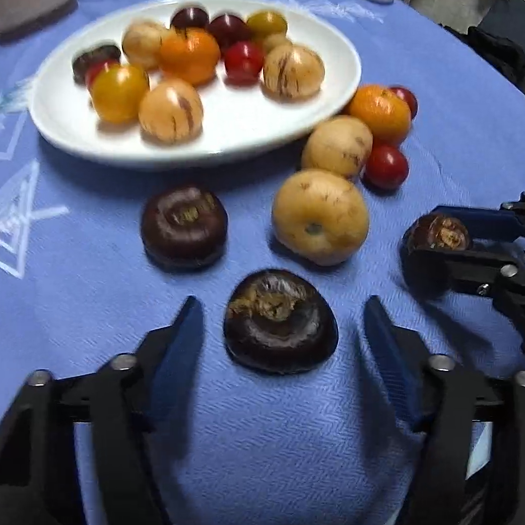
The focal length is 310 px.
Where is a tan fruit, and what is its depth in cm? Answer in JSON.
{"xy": [320, 216], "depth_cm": 12.8}
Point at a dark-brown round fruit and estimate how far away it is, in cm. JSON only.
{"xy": [281, 328], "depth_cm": 11.2}
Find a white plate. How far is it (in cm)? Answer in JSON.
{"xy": [245, 123], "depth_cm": 19.1}
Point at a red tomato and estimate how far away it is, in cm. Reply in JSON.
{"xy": [387, 167], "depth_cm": 17.0}
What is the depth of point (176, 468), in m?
0.09
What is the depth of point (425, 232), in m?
0.14
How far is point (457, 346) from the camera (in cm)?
13.2
